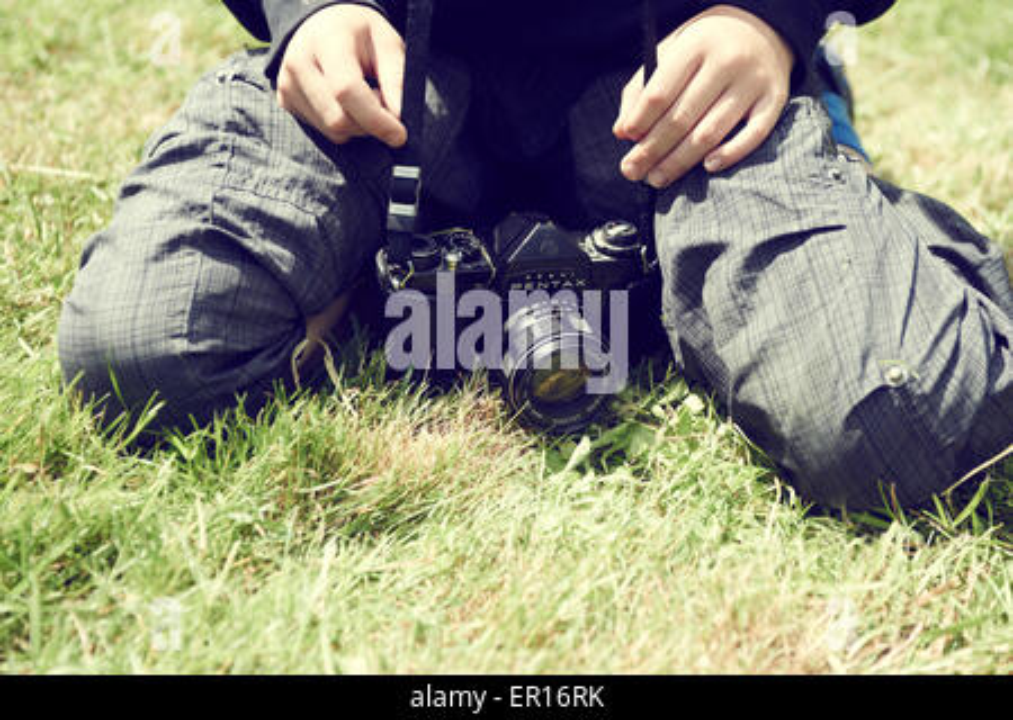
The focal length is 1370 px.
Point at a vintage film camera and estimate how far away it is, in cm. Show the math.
Position in the image: (536, 309)
Edge pixels: (377, 266), (656, 340)
Size in pixels = sqrt((656 - 377)^2 + (340 - 266)^2) = 289 px
Physical size ≈ 14.2 cm
Distance from the camera = focal length * physical size / size in pixels = 1370 * 14.2 / 289 = 67.3 cm
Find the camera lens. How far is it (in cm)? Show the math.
Position in the image: (552, 367)
Edge pixels: (545, 302), (559, 433)
Size in pixels = sqrt((559 - 545)^2 + (433 - 302)^2) = 132 px
Physical size ≈ 6.3 cm
Distance from the camera = focal length * physical size / size in pixels = 1370 * 6.3 / 132 = 65.4 cm
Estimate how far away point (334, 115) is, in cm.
65.1
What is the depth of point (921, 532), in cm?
64.1
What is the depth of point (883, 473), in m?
0.620
